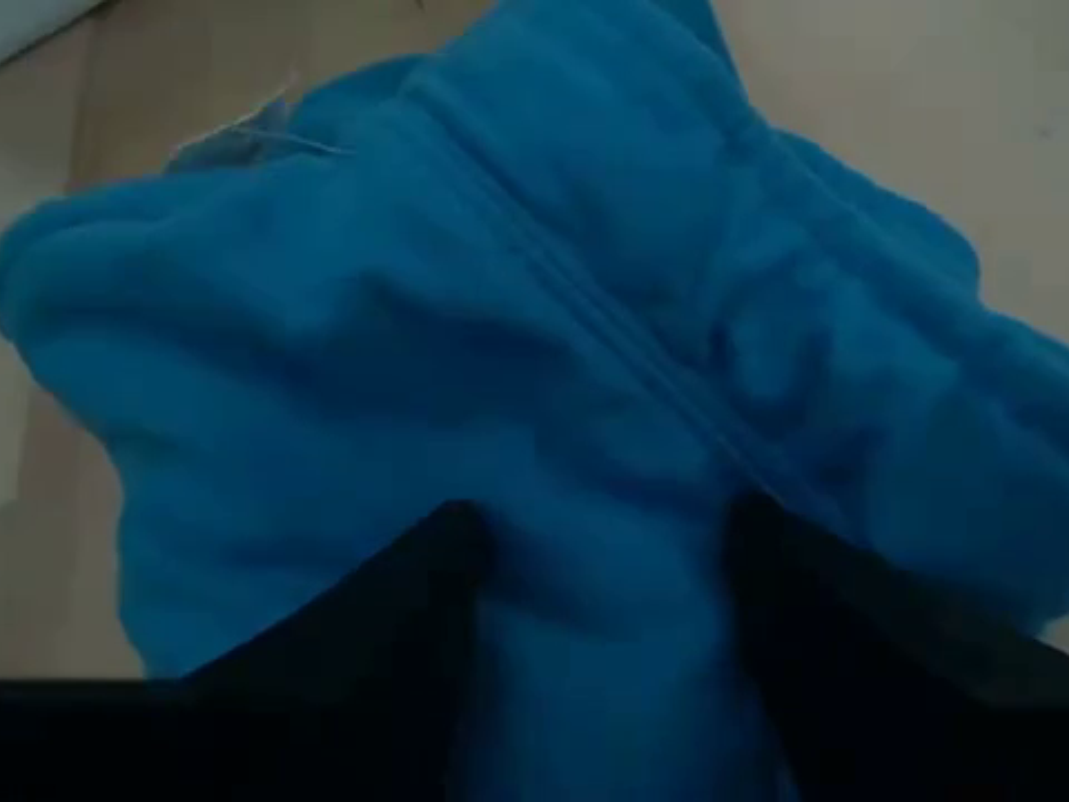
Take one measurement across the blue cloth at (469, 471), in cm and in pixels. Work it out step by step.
Physical span: about 14.1 cm
Opposite edges: (126, 622), (972, 251)
Apparent span = sqrt((972 - 126)^2 + (622 - 251)^2) = 924 px
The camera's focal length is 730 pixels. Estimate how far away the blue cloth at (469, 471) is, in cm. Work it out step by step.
Distance from the camera = focal length * physical span / apparent span = 730 * 14.1 / 924 = 11.1 cm
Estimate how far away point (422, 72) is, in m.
0.112
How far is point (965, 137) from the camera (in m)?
0.129
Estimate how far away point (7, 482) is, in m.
0.134
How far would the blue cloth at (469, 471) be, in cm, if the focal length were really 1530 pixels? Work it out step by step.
Distance from the camera = focal length * physical span / apparent span = 1530 * 14.1 / 924 = 23.3 cm
